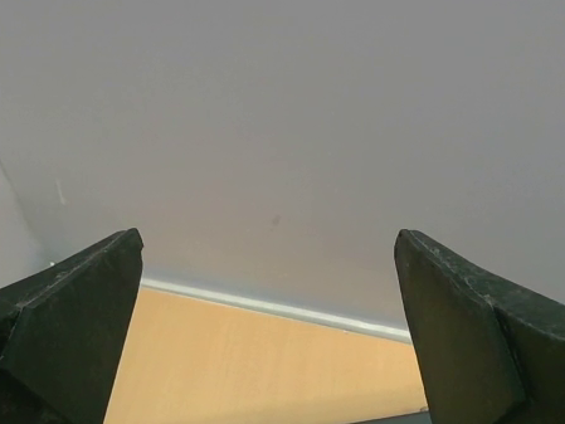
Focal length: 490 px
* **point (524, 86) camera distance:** 24cm
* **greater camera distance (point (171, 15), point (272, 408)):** point (272, 408)
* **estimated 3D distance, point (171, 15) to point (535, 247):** 28cm
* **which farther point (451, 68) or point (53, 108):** point (53, 108)
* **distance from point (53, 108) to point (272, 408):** 29cm
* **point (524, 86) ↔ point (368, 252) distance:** 18cm
